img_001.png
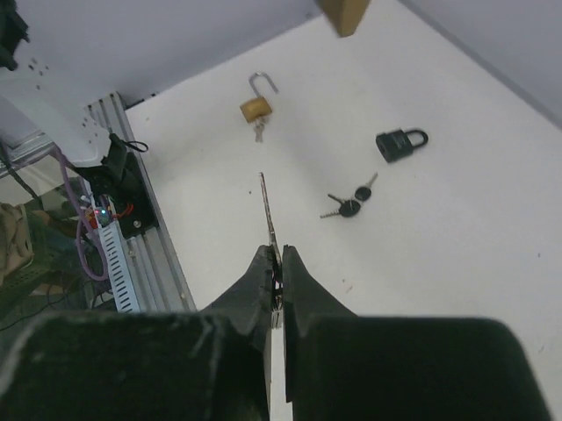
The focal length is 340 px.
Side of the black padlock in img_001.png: right.
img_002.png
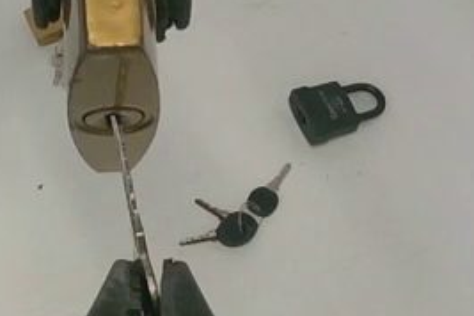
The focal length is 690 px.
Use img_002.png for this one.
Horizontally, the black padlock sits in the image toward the right.
